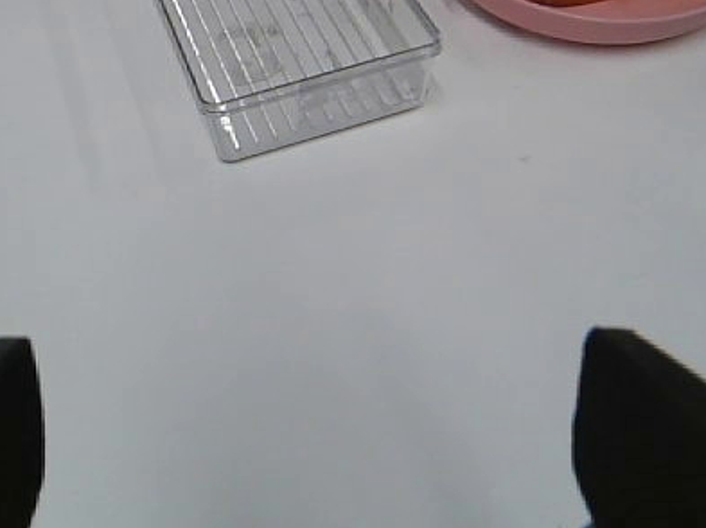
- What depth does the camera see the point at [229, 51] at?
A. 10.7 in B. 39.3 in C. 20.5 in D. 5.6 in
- C. 20.5 in
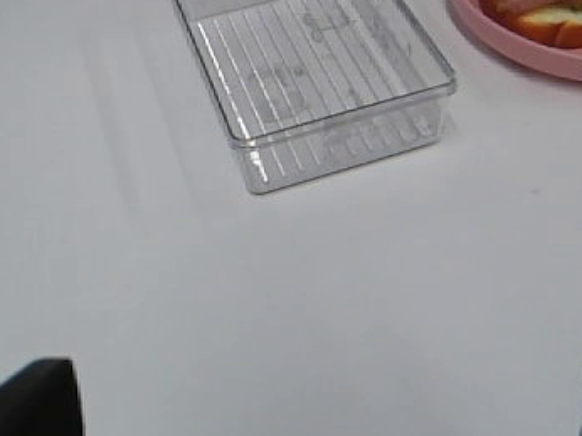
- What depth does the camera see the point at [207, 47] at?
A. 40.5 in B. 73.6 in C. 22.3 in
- C. 22.3 in
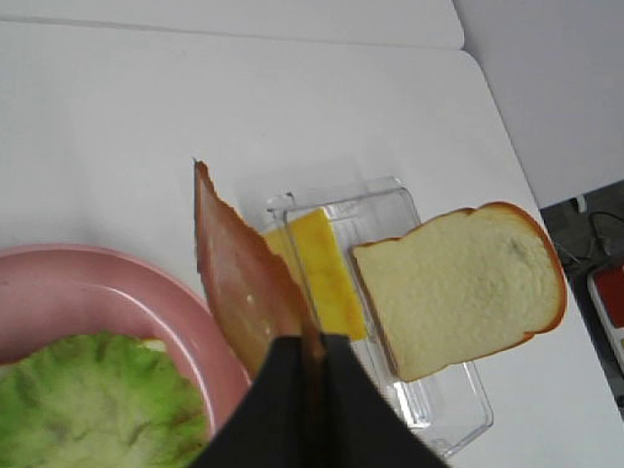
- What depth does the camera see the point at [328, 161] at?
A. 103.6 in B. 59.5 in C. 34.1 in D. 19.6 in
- D. 19.6 in
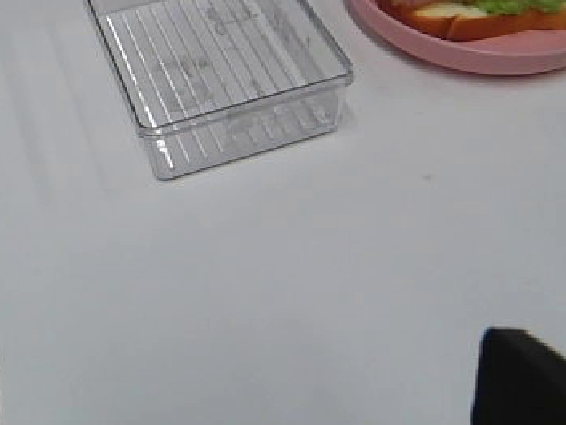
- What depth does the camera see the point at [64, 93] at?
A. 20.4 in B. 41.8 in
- A. 20.4 in
